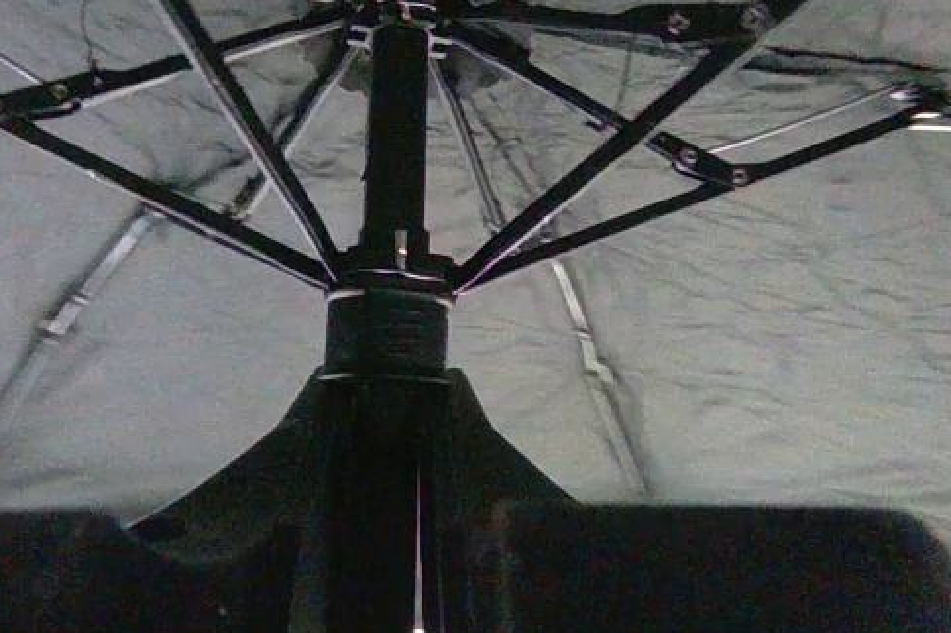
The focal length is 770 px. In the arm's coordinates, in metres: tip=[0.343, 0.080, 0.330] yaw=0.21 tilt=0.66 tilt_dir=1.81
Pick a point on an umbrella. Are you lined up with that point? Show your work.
Umbrella: pixel (20, 339)
Going straight down, the gripper lands at: (398, 358)
Offset right in the image ≈ -0.248 m
Offset up in the image ≈ -0.079 m (as if seen from straight overhead; perspective puts the point's pixel above the landing spot)
Image right, in the arm's axes = (cos(yaw), sin(yaw)) = (cos(0.21), sin(0.21)) = (0.978, 0.208)
Image up, in the arm's axes = (-sin(yaw), cos(yaw)) = (-0.208, 0.978)
Move = offset right * image right + offset up * image up = -0.248 * (0.978, 0.208) + (-0.079) * (-0.208, 0.978) = (-0.226, -0.129) m
New position = tip + move = (0.343, 0.080) + (-0.226, -0.129) = (0.117, -0.049) m
Length of the move = sqrt((-0.226)^2 + (-0.129)^2) = 0.260 m
Lined up (within 0.02 m)? 0.260 >= 0.02, so no
